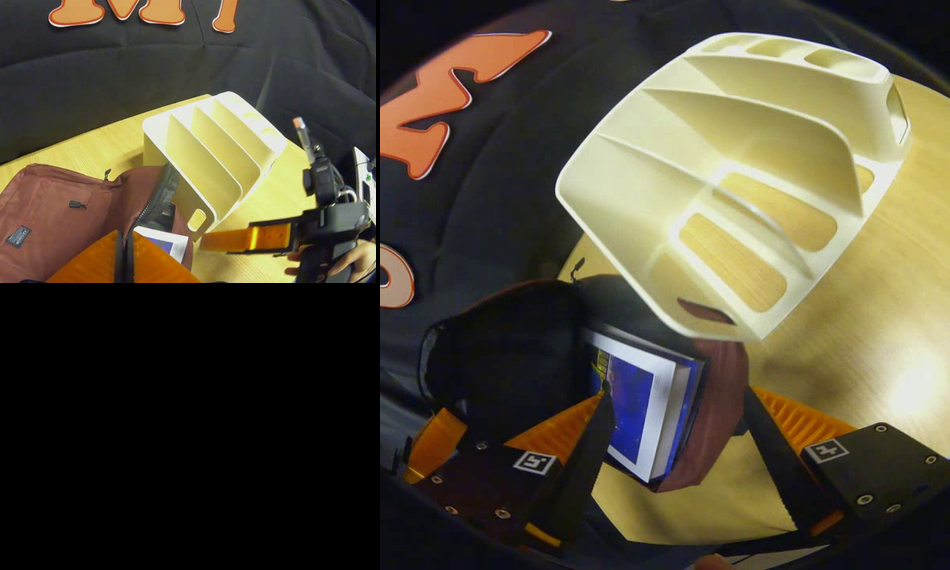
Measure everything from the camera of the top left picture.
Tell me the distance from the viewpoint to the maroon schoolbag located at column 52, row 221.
0.288 metres
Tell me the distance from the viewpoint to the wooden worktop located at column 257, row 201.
0.517 metres
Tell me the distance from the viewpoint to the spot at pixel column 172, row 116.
0.450 metres
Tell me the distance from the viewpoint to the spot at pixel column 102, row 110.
0.559 metres
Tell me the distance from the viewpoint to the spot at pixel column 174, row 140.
0.477 metres
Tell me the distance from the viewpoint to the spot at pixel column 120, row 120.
0.660 metres
